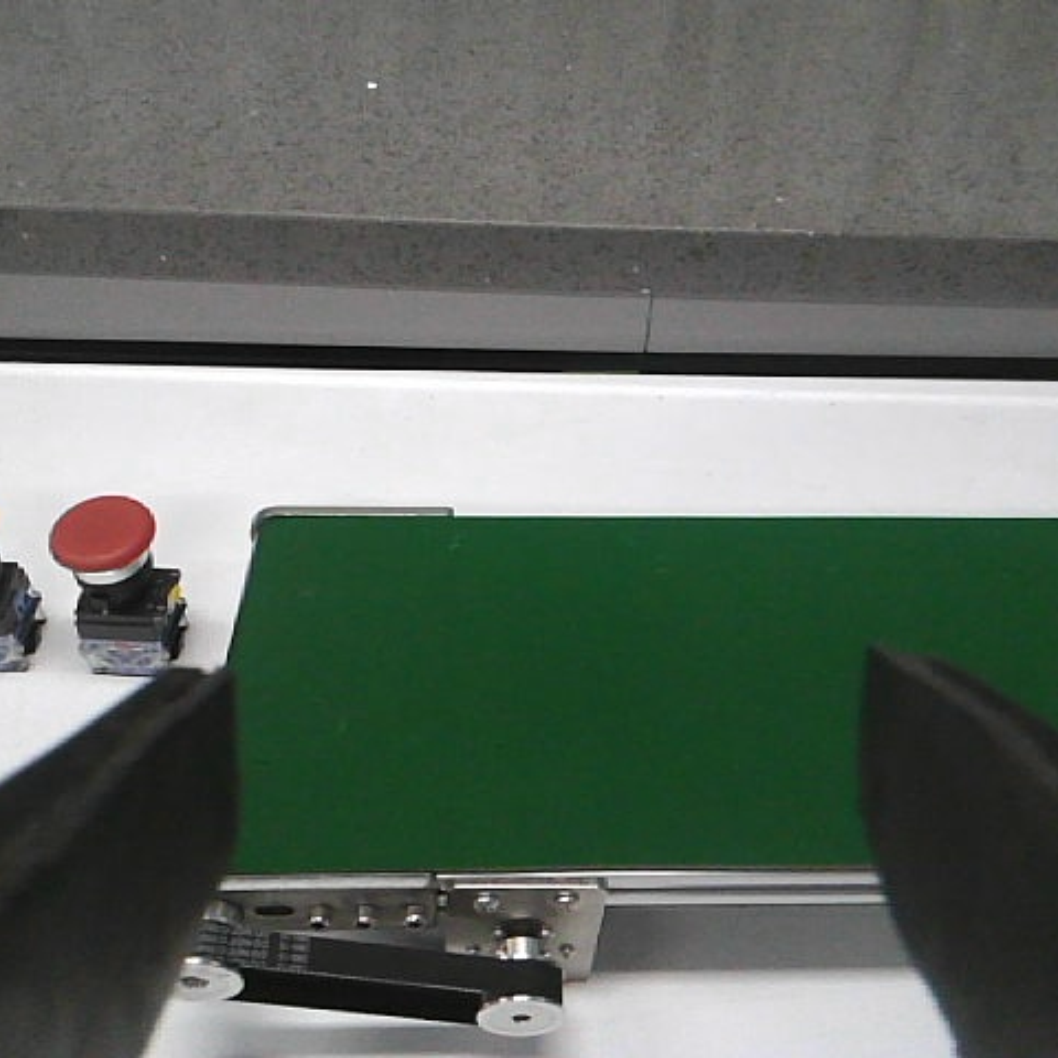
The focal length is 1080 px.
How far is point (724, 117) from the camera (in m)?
0.644
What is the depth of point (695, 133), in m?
0.628
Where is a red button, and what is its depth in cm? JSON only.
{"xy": [100, 534], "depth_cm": 41.6}
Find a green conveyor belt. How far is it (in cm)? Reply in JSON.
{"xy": [479, 693], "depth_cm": 37.4}
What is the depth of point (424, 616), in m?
0.398
